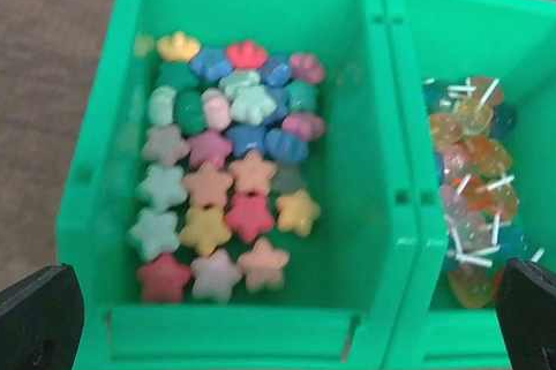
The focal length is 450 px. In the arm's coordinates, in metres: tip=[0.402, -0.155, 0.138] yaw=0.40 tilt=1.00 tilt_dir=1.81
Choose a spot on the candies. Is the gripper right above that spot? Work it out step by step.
Candies: pixel (223, 192)
Where the gripper would land: (236, 337)
Error right in the image ~ -0.005 m
Error up in the image ~ 0.067 m
Image right, in the arm's axes = (cos(yaw), sin(yaw)) = (cos(0.40), sin(0.40)) = (0.921, 0.389)
Image up, in the arm's axes = (-sin(yaw), cos(yaw)) = (-0.389, 0.921)
Move = error right * image right + error up * image up = -0.005 * (0.921, 0.389) + 0.067 * (-0.389, 0.921) = (-0.031, 0.060) m
New position = tip + move = (0.402, -0.155) + (-0.031, 0.060) = (0.371, -0.095) m
Length of the move = sqrt((-0.031)**2 + 0.060**2) = 0.068 m
Lined up (within 0.02 m)? 0.068 >= 0.02, so no
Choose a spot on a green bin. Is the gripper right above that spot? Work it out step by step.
Green bin: pixel (98, 158)
Where the gripper would land: (236, 337)
Error right in the image ~ -0.053 m
Error up in the image ~ 0.051 m
Image right, in the arm's axes = (cos(yaw), sin(yaw)) = (cos(0.40), sin(0.40)) = (0.921, 0.389)
Image up, in the arm's axes = (-sin(yaw), cos(yaw)) = (-0.389, 0.921)
Move = error right * image right + error up * image up = -0.053 * (0.921, 0.389) + 0.051 * (-0.389, 0.921) = (-0.069, 0.026) m
New position = tip + move = (0.402, -0.155) + (-0.069, 0.026) = (0.333, -0.129) m
Length of the move = sqrt((-0.069)**2 + 0.026**2) = 0.074 m
Lined up (within 0.02 m)? 0.074 >= 0.02, so no
